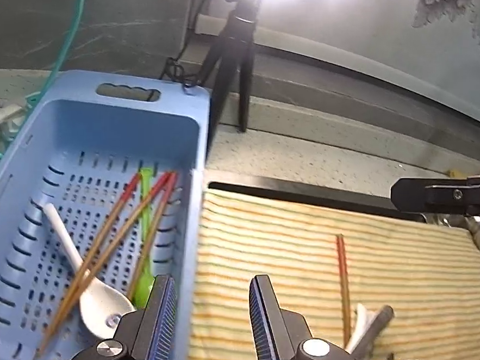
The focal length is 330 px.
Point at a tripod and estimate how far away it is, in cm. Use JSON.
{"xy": [232, 51], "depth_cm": 32.9}
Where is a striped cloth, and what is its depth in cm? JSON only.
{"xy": [467, 309], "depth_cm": 29.6}
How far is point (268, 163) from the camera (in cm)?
44.0
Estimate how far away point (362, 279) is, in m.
0.30
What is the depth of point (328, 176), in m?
0.45
